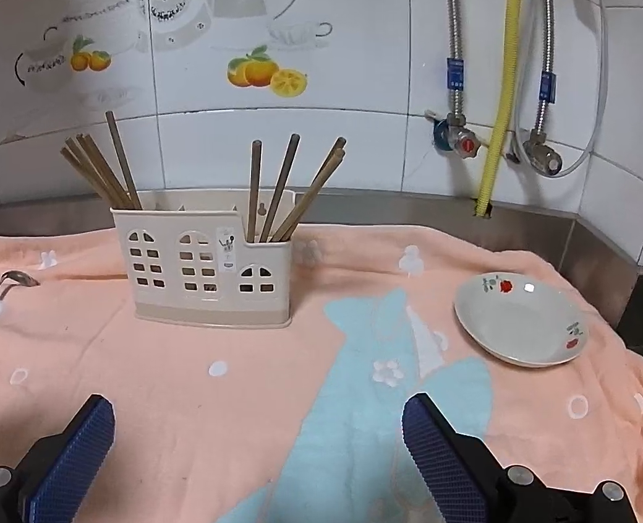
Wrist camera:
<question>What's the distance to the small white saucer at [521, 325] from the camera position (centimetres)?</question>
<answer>approx. 44.1 cm</answer>
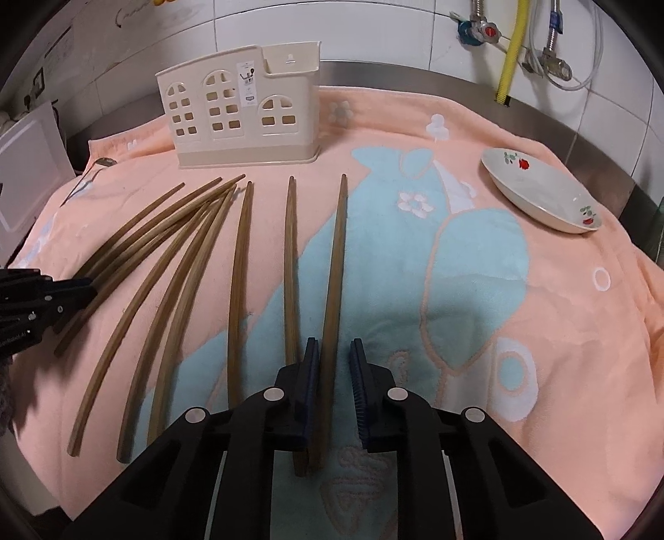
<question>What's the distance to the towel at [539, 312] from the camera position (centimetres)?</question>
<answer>approx. 13.7 cm</answer>
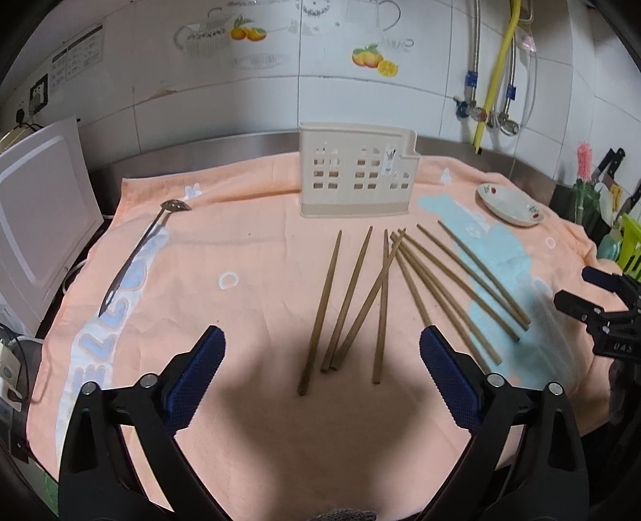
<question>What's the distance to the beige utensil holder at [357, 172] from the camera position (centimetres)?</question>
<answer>approx. 34.7 cm</answer>
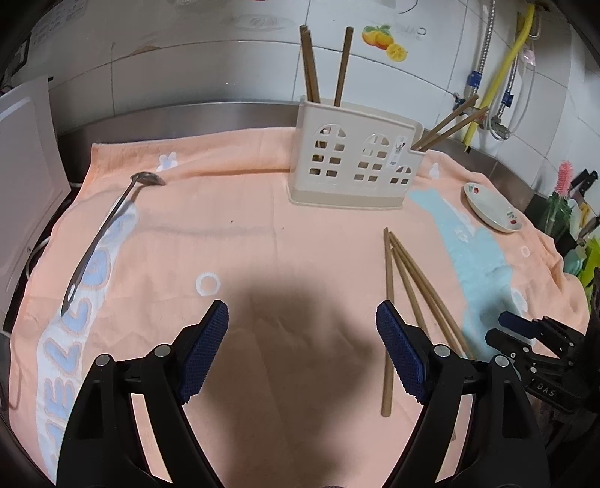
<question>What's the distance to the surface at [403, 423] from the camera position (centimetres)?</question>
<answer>approx. 13.4 cm</answer>
